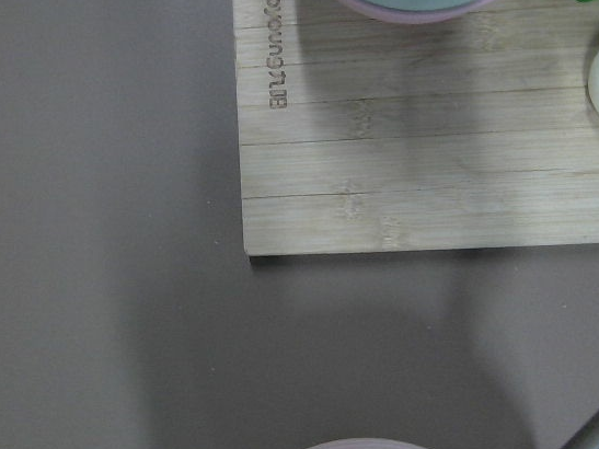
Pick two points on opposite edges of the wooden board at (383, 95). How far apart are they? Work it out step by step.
Actual size ≈ 19.5 cm
Edges: (238, 95), (587, 95)
Size in pixels = 587 − 238 = 349 px
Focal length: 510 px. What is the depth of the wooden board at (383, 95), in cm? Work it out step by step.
Distance from the camera = focal length × actual size / size in pixels = 510 × 19.5 / 349 = 28.5 cm
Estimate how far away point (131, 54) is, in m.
0.311
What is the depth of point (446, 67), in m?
0.285
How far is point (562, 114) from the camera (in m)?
0.281
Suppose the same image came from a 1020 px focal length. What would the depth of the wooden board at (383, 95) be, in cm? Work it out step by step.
Distance from the camera = focal length × actual size / size in pixels = 1020 × 19.5 / 349 = 57.0 cm
